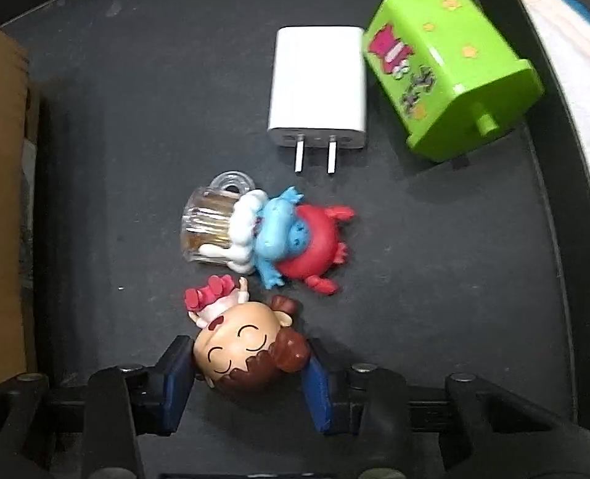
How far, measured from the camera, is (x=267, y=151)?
18.7 centimetres

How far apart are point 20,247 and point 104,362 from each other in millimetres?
61

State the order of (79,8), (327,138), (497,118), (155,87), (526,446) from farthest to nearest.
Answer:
(79,8)
(155,87)
(327,138)
(497,118)
(526,446)

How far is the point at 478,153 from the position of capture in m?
0.172

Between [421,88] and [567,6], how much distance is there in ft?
0.376

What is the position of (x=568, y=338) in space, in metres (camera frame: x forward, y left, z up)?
(0.152, -0.106, -0.038)

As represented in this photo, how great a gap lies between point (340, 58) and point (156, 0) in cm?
12.0

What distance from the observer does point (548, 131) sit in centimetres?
15.5

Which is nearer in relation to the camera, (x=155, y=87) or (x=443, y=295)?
(x=443, y=295)

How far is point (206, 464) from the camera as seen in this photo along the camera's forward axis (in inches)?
6.31

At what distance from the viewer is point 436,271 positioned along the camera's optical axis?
0.165 meters

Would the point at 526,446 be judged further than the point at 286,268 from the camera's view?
No

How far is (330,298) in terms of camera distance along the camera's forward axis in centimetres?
16.9

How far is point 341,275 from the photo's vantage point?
0.170 m

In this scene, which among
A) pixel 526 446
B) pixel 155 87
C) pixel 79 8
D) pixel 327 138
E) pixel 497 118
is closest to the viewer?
pixel 526 446

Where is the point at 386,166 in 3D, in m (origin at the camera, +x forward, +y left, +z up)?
(0.177, -0.036, 0.029)

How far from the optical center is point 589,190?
0.442 feet

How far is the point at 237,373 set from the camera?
4.91 inches

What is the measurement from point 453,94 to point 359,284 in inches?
2.97

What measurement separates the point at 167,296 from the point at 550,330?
0.152 m

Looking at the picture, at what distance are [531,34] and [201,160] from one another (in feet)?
0.481

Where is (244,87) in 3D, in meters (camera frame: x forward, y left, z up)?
(0.195, 0.022, 0.068)
